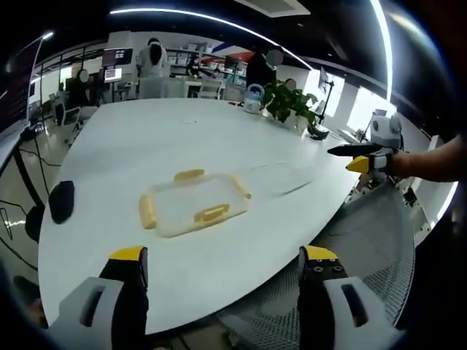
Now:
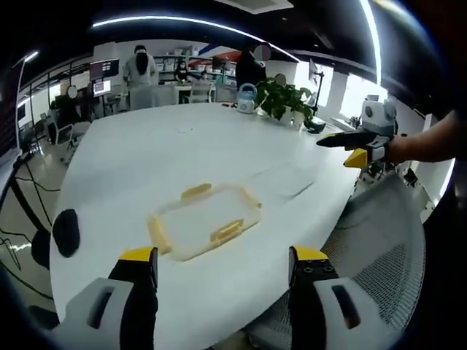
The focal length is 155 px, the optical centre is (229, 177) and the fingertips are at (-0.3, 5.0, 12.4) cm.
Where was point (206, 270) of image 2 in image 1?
[187, 248]
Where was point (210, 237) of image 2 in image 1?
[194, 217]
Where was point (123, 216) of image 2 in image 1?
[117, 192]
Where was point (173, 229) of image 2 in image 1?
[161, 207]
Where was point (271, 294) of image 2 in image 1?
[249, 283]
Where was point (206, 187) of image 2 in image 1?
[199, 173]
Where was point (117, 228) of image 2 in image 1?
[109, 202]
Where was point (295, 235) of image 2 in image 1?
[285, 230]
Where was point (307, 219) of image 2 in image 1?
[296, 216]
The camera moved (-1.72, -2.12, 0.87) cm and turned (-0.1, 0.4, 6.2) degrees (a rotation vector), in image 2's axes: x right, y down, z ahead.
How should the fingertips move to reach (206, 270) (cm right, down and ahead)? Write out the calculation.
Same point in image 1: (187, 248)
Lens distortion: too large to triangulate
Depth by eye ≈ 17.9 cm
Right of the camera ≈ -3.1 cm
Down from the camera ≈ 12.5 cm
Offset = (right, down, depth) - fingertips = (-3.1, 12.5, 17.9) - (-0.3, 5.0, 12.4) = (-2.8, 7.5, 5.5) cm
Between the fingers? no
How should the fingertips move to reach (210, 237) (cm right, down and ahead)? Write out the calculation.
Same point in image 1: (194, 217)
Lens distortion: too large to triangulate
Depth by eye ≈ 20.9 cm
Right of the camera ≈ -2.8 cm
Down from the camera ≈ 8.6 cm
Offset = (right, down, depth) - fingertips = (-2.8, 8.6, 20.9) - (-0.3, 5.0, 12.4) = (-2.5, 3.6, 8.5) cm
Between the fingers? no
